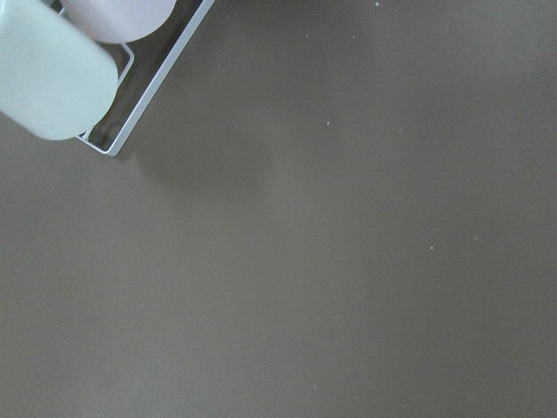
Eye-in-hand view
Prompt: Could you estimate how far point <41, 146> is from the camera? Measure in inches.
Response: 14.0 in.

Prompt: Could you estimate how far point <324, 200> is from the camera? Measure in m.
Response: 0.337 m.

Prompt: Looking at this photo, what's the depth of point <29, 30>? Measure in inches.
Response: 8.2 in.

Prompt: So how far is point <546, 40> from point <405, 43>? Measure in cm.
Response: 11.4 cm.

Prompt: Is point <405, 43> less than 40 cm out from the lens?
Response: Yes.

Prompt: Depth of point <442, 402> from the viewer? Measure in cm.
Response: 32.5 cm.

